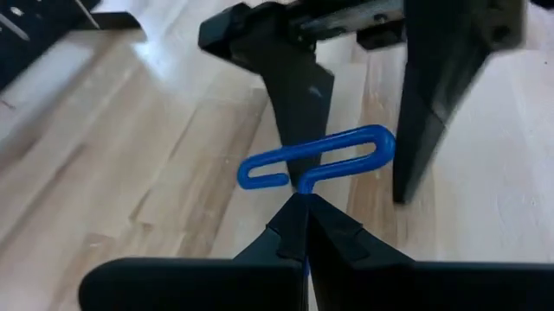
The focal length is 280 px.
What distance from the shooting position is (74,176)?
209 millimetres

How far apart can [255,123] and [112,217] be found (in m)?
0.115

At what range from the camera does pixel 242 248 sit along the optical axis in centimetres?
15.3

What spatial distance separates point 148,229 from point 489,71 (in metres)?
0.250

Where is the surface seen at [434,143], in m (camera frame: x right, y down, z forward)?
(0.057, -0.006, 0.102)

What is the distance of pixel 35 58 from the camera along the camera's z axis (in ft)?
0.912

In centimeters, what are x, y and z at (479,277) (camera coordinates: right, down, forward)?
(2.5, 1.5, 3.5)

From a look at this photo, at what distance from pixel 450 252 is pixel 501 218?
32mm

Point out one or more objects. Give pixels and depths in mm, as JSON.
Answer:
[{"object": "blue hook", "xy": [327, 172], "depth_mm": 110}]

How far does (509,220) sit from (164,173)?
20.2cm

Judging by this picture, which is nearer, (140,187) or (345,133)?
(345,133)

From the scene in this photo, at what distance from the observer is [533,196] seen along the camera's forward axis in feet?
0.459

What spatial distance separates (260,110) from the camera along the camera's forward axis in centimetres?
21.2

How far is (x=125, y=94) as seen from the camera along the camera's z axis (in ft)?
0.849

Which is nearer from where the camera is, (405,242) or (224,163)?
(405,242)

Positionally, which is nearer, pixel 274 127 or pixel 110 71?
pixel 274 127

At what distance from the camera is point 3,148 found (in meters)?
0.246

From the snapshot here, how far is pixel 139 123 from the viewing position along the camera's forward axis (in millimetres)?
230
